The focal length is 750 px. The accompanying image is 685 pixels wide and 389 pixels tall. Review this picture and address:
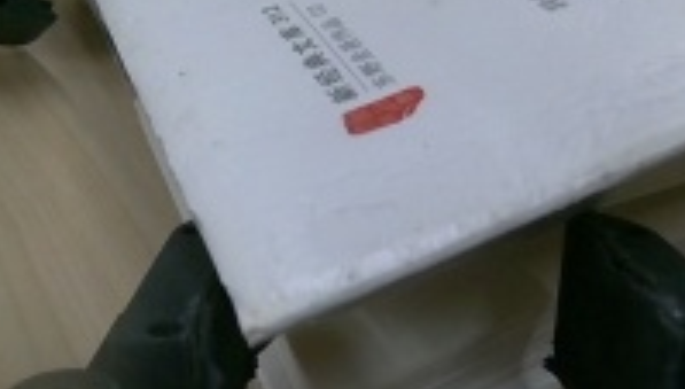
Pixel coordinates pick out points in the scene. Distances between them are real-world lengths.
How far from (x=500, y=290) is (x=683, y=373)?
23 mm

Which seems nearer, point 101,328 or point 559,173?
point 559,173

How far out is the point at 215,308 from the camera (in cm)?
7.5

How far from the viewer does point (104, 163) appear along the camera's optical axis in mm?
161

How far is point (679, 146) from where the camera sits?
2.96 inches

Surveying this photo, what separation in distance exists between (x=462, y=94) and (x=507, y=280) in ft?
0.074

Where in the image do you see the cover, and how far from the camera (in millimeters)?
[576, 32], 85 millimeters

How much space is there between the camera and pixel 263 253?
0.070 meters

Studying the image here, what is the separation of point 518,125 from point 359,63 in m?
0.020

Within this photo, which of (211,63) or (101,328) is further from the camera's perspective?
(101,328)

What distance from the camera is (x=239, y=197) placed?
0.074 meters

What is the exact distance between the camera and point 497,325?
0.299ft

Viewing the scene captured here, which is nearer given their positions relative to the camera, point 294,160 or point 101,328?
point 294,160

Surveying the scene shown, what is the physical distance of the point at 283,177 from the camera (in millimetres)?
76

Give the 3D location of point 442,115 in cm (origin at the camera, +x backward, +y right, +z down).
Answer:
(-7.9, 1.0, -0.8)

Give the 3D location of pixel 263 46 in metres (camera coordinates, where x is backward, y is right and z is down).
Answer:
(-0.091, -0.010, -0.018)

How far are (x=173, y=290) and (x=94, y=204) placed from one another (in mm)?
87

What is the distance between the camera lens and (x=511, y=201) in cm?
7.1
